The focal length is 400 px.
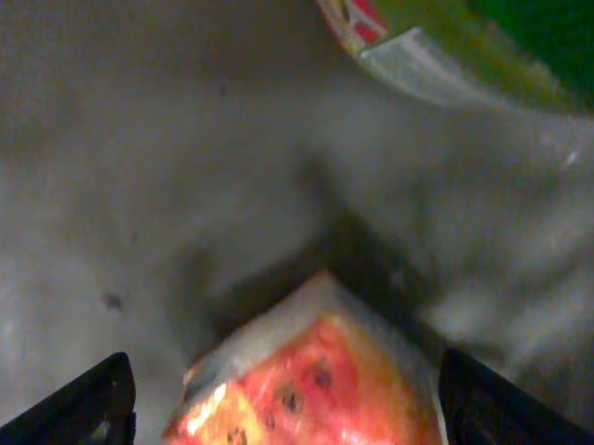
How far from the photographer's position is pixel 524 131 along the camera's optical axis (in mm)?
92

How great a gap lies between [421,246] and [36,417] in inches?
3.38

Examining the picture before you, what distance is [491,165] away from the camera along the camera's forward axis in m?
0.095

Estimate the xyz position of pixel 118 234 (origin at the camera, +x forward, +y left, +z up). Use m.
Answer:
(0.098, 0.044, -0.003)

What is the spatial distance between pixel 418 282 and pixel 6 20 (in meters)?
0.111

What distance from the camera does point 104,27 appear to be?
83 mm

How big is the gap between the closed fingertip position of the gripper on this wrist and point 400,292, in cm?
3.5

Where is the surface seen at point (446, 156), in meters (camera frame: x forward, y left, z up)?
(0.094, -0.035, 0.015)

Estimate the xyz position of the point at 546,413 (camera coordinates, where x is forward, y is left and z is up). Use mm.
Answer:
(66, -41, -32)

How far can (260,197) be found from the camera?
9.6 cm

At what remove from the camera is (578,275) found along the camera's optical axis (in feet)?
0.341

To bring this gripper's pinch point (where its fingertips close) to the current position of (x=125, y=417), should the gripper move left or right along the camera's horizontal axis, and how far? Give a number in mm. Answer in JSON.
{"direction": "left", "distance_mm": 37}

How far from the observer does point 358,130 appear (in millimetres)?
92

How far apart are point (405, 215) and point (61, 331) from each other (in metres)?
0.096

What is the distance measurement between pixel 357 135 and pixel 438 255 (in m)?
0.037

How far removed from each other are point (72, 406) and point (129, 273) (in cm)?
3.8

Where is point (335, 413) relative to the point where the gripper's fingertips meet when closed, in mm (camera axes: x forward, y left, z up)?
(-16, -10, -4)

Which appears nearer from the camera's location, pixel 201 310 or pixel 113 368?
pixel 113 368

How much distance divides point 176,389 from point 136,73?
0.276 feet

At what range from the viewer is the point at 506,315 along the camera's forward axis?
0.352 ft

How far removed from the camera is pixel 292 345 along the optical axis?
84 millimetres

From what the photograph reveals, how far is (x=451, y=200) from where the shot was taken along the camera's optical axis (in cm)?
9.7
